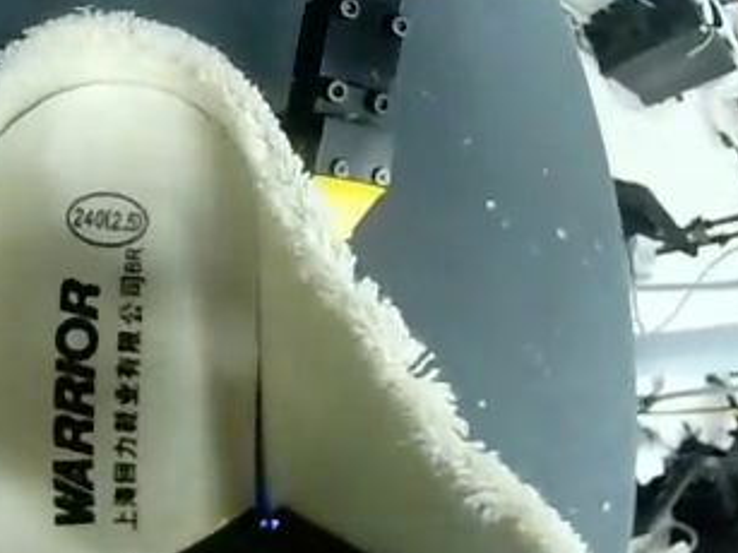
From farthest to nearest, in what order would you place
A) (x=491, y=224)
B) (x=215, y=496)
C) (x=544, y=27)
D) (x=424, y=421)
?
(x=544, y=27) → (x=491, y=224) → (x=215, y=496) → (x=424, y=421)

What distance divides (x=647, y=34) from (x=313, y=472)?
2165 mm

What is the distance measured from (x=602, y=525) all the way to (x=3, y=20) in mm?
319

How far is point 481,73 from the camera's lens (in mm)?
217

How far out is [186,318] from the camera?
99mm

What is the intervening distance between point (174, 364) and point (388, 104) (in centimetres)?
7.5

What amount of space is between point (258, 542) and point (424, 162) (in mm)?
138

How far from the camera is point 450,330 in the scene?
0.172 m

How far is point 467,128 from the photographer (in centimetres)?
20.0

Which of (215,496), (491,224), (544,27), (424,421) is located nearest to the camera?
(424,421)

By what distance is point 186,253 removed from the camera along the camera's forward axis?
0.100 meters

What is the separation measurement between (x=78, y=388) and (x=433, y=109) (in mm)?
160

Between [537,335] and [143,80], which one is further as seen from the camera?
[537,335]

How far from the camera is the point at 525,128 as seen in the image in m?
0.225

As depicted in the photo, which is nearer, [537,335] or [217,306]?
[217,306]

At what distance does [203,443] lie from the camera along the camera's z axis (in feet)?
0.322

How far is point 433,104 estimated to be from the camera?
192 mm

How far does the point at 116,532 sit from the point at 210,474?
24mm

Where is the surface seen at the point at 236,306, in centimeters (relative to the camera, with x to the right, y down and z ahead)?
(-2.7, 0.6, 10.4)

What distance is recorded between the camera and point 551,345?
20.4cm

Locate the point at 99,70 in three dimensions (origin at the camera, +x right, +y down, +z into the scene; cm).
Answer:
(-5.3, -4.5, 9.0)

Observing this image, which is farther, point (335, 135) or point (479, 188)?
point (479, 188)

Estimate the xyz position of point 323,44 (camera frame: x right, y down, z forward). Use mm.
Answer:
(-8, -51, 103)
